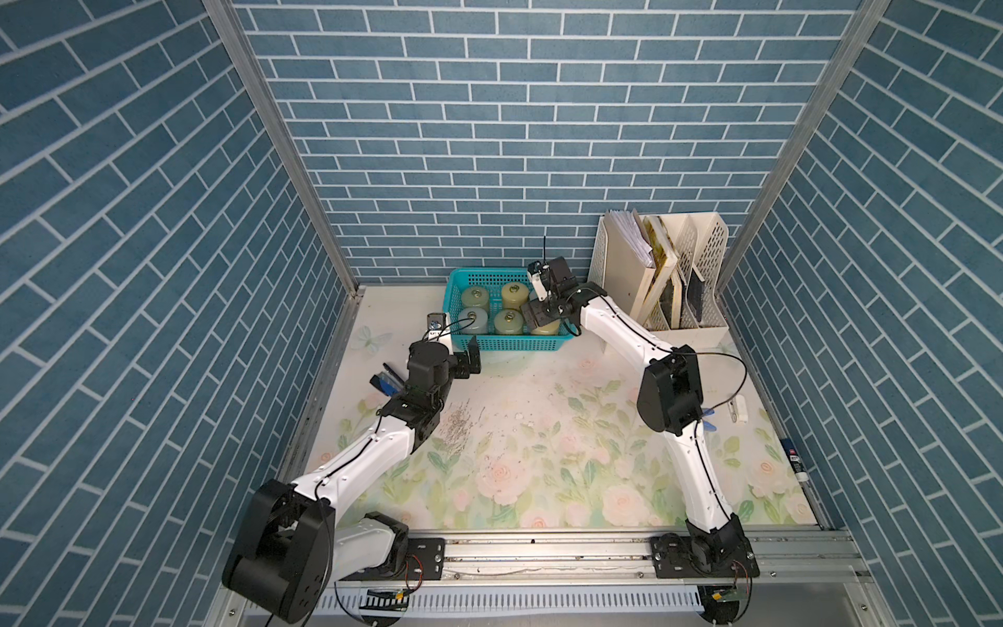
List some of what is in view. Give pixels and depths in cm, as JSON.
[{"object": "papers in organizer", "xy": [628, 224], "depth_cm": 96.3}, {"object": "yellow book in organizer", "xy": [660, 258], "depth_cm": 94.4}]
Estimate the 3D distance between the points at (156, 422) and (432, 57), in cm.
81.1
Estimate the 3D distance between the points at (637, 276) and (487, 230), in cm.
46.4
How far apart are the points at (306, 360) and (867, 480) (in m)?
1.283
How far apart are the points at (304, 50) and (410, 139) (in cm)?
25.0
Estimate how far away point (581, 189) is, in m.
1.009
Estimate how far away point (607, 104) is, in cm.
85.1
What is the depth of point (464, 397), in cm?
98.1
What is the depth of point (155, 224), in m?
0.593
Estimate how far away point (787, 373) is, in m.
0.960
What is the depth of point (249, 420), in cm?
80.0
